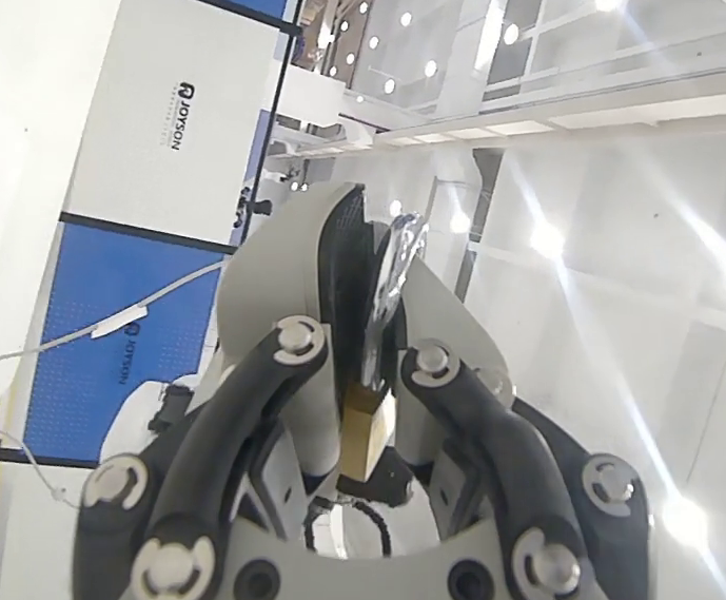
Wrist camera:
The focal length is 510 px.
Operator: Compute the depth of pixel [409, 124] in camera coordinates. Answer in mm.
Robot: It's roughly 6096 mm from the lens.
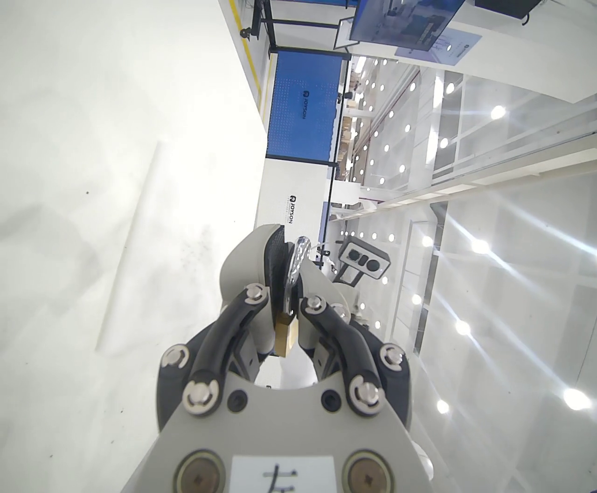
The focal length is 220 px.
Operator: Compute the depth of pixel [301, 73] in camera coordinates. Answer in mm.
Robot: It's roughly 2798 mm from the lens.
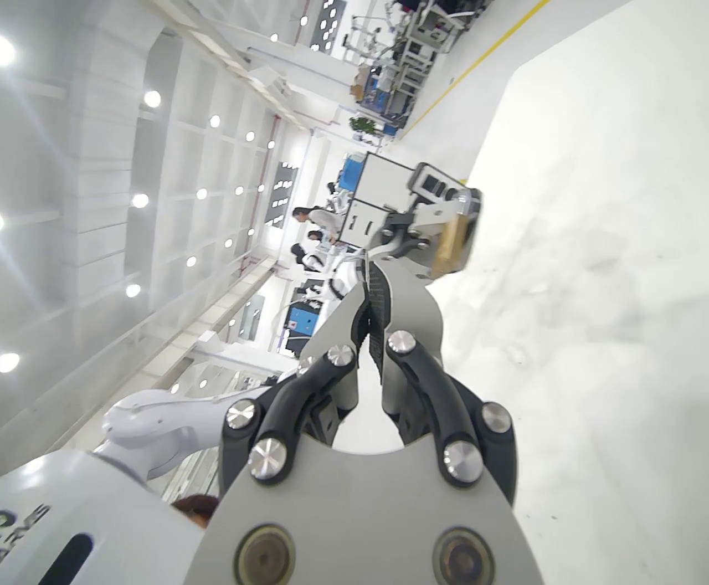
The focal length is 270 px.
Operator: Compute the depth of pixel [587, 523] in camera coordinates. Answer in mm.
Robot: It's roughly 170 mm from the lens.
